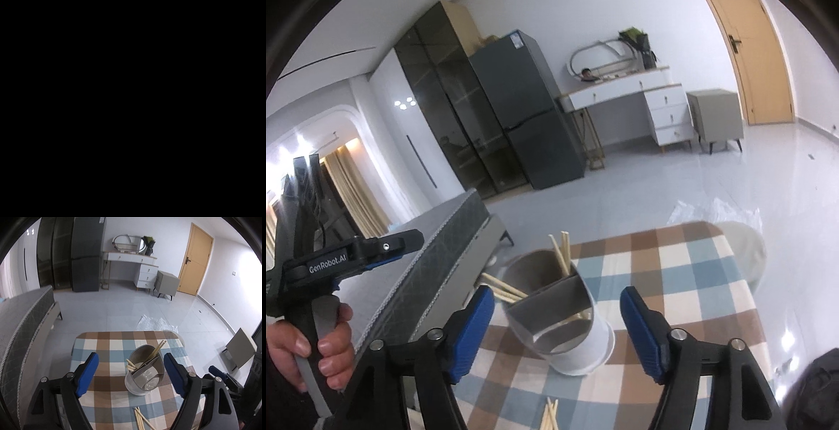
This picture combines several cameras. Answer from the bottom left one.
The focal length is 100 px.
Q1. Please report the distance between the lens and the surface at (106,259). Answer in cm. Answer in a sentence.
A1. Looking through the camera, the surface at (106,259) is about 132.2 centimetres away.

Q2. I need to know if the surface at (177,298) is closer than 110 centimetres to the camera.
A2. Nope

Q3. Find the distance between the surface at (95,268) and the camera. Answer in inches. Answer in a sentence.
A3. The surface at (95,268) has a depth from the camera of 53.0 inches.

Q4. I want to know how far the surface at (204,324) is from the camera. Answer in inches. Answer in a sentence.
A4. The distance from the camera to the surface at (204,324) is 57.7 inches.

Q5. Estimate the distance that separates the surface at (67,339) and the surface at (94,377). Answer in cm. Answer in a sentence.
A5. Measured point to point, the surface at (67,339) and the surface at (94,377) are 69.7 centimetres apart.

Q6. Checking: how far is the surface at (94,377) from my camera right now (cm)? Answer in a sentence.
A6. The depth of the surface at (94,377) is 34.6 centimetres.

